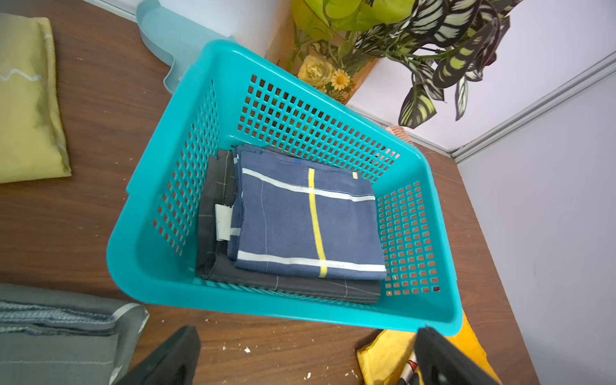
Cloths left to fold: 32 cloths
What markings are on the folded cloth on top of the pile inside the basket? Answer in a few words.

White stripes and a yellow stripe

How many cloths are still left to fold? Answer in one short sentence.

There are 32 cloths left to fold.

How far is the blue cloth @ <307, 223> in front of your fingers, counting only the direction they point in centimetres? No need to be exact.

Roughly 18 centimeters.

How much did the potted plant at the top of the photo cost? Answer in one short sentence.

I can't tell the plant's price from a photo.

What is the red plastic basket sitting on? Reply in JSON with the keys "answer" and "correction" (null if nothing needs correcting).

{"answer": "a brown wood-look surface", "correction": "the basket is turquoise, not red"}

